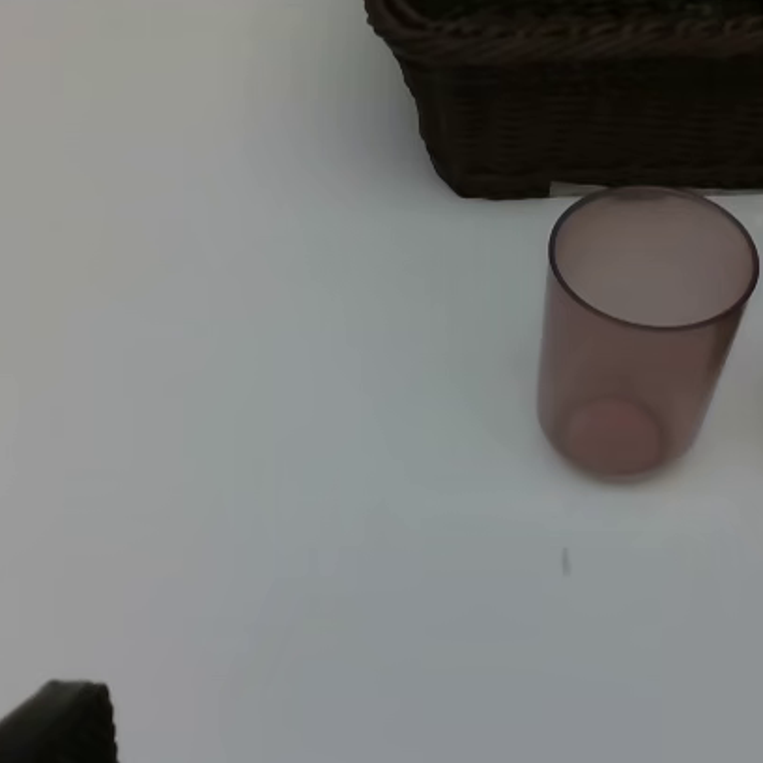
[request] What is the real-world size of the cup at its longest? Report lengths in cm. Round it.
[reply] 11 centimeters
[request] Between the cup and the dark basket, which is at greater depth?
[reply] The dark basket
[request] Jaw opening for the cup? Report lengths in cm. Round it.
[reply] 6 centimeters
